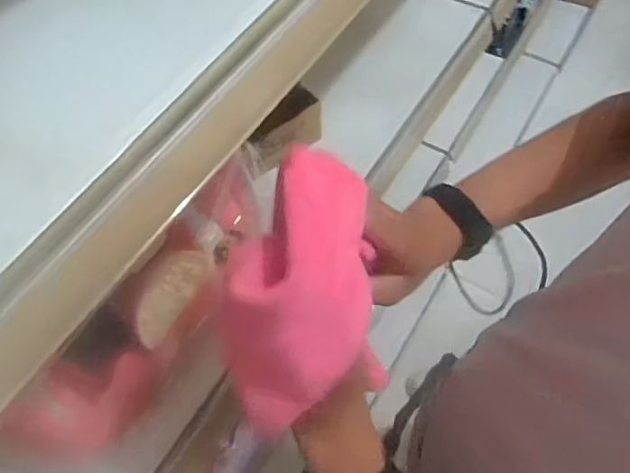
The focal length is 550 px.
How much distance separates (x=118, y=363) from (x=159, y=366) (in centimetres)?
4.0

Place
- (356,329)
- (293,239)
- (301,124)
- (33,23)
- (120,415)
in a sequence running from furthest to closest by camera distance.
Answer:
(301,124)
(120,415)
(33,23)
(356,329)
(293,239)

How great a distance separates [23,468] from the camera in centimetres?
46.1

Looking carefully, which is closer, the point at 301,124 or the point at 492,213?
the point at 492,213

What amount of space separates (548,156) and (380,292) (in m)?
0.217

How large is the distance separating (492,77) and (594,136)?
3.216 feet

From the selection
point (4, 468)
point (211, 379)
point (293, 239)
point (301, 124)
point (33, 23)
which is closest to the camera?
point (293, 239)

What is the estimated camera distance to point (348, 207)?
331 millimetres

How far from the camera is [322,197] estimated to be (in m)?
0.315

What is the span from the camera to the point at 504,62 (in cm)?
140.6

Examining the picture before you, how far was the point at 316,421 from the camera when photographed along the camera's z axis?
377 mm

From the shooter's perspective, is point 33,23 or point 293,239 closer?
point 293,239

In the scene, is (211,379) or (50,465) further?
(211,379)

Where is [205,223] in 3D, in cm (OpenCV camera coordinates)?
(-10.8, -1.3, 54.7)

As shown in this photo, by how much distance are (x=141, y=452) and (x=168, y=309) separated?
0.448ft

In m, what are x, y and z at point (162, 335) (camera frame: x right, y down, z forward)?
(-0.146, 0.095, 0.531)

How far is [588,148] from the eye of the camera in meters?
0.485

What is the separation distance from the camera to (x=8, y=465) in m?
0.453

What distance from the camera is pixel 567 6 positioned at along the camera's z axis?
94.29 inches

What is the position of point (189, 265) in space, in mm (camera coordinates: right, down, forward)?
(-123, 29, 542)

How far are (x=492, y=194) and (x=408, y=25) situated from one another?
0.581 metres

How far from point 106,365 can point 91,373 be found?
0.015 meters

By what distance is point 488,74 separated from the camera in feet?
4.557
